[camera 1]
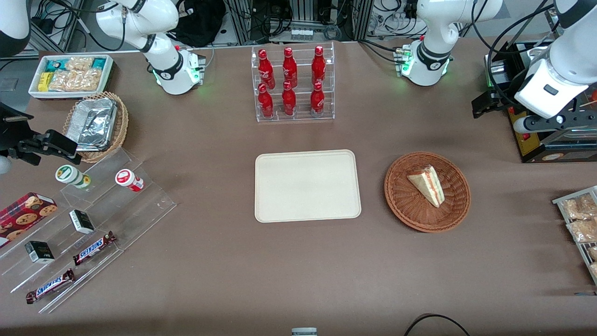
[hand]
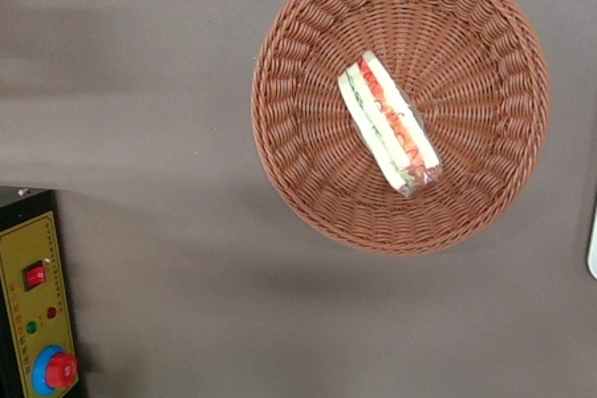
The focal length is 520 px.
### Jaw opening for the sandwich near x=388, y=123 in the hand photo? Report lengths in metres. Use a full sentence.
The physical width of the sandwich near x=388, y=123 in the hand photo comes out to 0.052 metres.

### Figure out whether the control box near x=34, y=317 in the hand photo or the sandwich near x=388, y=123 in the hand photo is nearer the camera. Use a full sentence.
Between the control box near x=34, y=317 in the hand photo and the sandwich near x=388, y=123 in the hand photo, the nearer to the camera turns out to be the sandwich.

